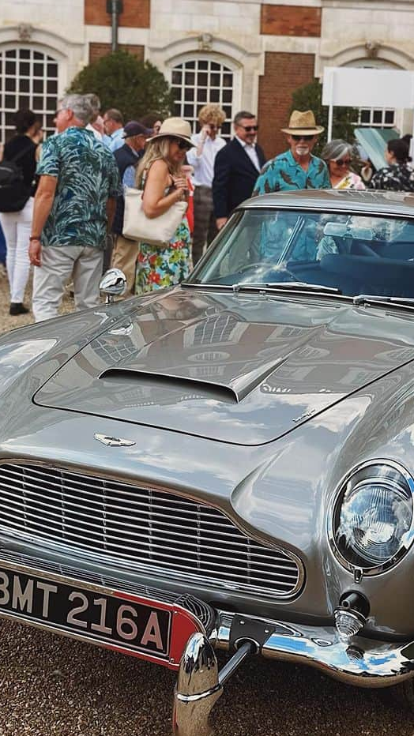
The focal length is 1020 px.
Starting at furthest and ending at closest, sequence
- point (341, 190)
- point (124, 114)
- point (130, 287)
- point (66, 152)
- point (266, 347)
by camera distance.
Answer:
1. point (124, 114)
2. point (130, 287)
3. point (66, 152)
4. point (341, 190)
5. point (266, 347)

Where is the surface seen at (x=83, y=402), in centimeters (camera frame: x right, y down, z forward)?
(-37, 10, 311)

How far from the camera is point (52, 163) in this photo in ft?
20.3

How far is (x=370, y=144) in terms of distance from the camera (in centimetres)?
1663

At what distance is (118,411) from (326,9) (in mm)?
18681

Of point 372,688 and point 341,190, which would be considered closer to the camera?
point 372,688

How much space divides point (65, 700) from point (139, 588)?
685mm

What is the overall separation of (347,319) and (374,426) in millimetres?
901

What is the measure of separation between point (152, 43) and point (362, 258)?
1668 cm

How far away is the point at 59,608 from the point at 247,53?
18547 mm

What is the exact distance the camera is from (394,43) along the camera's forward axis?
20384 mm

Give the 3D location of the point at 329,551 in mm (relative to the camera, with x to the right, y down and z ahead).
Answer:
(310, 457, 2666)

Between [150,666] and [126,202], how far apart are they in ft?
10.7

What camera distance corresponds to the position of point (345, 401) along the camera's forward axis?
3024mm

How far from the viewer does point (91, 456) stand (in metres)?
2.86

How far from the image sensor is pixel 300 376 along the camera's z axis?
10.4 ft

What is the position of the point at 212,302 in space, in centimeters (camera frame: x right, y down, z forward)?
(2, -26, 403)

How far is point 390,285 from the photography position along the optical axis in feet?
13.0

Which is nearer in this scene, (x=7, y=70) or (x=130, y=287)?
(x=130, y=287)

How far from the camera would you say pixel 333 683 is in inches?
134

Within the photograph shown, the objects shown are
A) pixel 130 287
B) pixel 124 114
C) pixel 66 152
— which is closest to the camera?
pixel 66 152

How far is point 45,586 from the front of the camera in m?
2.85

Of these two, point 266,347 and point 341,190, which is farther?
point 341,190
